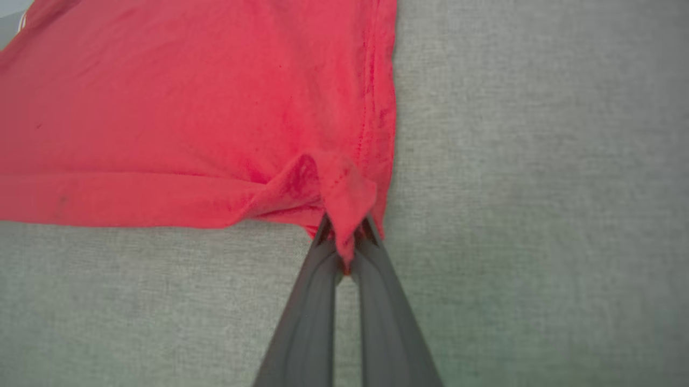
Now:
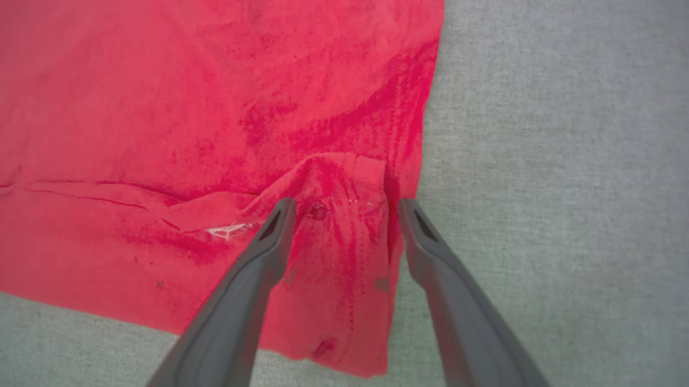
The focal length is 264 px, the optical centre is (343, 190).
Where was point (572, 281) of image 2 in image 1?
[606, 254]
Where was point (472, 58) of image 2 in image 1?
[466, 50]
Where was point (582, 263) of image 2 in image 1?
[613, 234]
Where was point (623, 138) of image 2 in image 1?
[632, 107]
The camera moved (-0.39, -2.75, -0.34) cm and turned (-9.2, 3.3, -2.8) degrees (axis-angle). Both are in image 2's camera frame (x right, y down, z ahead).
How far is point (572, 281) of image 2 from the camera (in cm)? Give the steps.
Match in image 1: (606, 254)
Lens distortion: too large to triangulate
Depth ≈ 11.7 cm
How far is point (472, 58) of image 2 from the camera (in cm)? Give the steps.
Match in image 1: (466, 50)
Lens distortion: small
Without the rotation = (466, 50) rotated by (9.2, -3.3, 2.8) degrees = (468, 2)
Disparity in y = 2 - 58 = -56 px
Pixels from centre = 2 - 190 = -188 px
Depth = (focal length * move down - pixels from centre * move ahead) / disparity = (264 * (-2.75) - (-188) * (-0.34)) / (-56) = (-726 - 63.92) / (-56) = -789.92 / (-56) = 14.1 cm
